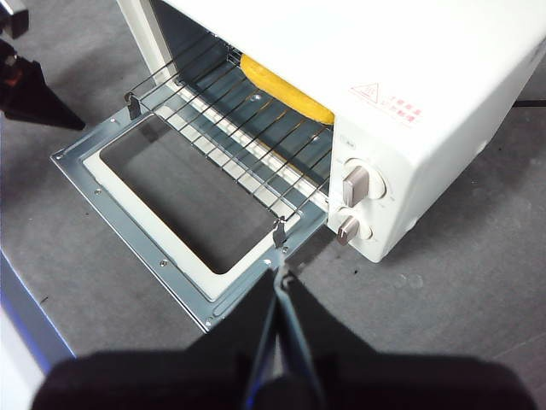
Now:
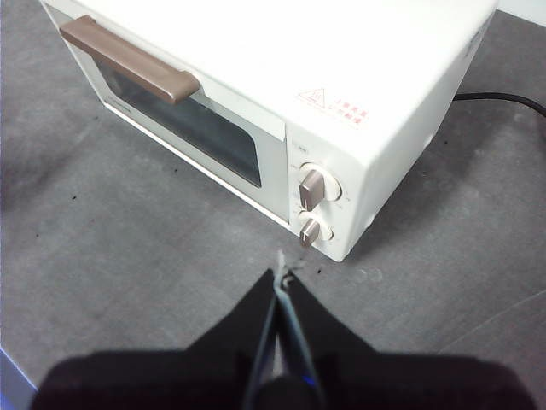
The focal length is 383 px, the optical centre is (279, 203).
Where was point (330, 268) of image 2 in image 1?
[367, 269]
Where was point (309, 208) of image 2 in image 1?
[350, 205]
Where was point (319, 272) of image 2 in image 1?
[355, 272]
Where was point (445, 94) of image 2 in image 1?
[504, 100]
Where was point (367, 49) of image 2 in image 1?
[425, 45]
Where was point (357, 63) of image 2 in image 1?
[413, 59]
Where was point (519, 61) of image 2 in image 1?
out of view
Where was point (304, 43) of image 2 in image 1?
[360, 37]
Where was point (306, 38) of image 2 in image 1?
[363, 32]
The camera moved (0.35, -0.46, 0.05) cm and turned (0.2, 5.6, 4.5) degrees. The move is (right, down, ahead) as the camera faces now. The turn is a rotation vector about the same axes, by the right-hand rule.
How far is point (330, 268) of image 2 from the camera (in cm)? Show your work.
In image 1: (367, 269)
Lens distortion: small
Without the rotation = (367, 269) rotated by (-0.2, -5.6, -4.5) degrees = (333, 264)
Disparity in y = 264 - 268 = -4 px, too small to triangulate
Depth: about 41.2 cm
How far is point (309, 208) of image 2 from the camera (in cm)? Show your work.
In image 1: (350, 205)
Lens distortion: small
Without the rotation = (350, 205) rotated by (-0.2, -5.6, -4.5) degrees = (312, 202)
Disparity in y = 202 - 208 = -6 px, too small to triangulate
Depth: about 28.9 cm
